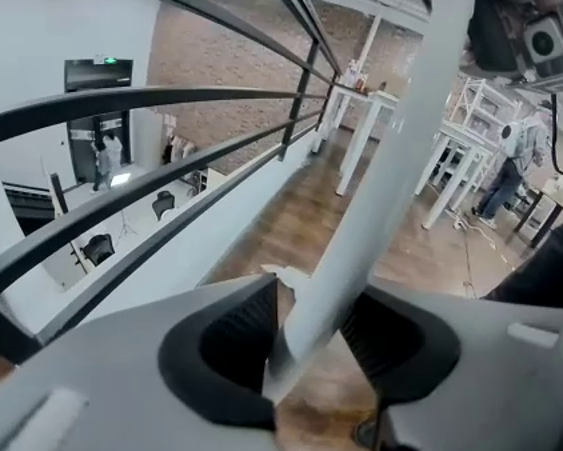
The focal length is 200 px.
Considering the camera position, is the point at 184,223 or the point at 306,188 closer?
the point at 184,223

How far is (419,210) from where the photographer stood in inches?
64.17

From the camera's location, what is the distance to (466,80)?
7.572 feet

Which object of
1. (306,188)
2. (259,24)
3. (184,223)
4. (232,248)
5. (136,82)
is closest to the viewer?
(184,223)

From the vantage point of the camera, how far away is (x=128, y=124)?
4.956 meters

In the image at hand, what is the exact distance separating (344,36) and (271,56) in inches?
63.02

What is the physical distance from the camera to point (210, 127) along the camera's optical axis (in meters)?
4.727

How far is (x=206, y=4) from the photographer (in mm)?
228

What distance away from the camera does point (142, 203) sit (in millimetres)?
4559

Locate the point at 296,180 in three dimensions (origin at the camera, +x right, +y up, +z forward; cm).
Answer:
(11.1, 32.8, 145.5)

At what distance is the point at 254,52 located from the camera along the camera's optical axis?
3346mm

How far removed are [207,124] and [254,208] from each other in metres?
4.791

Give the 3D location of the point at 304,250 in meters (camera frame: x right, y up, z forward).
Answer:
(0.107, -0.117, 0.951)

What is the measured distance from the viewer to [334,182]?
1599 millimetres

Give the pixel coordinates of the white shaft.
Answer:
(390,176)

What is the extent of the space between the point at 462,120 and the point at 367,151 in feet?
8.328

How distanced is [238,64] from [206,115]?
156.3cm

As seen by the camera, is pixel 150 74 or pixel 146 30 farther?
pixel 150 74
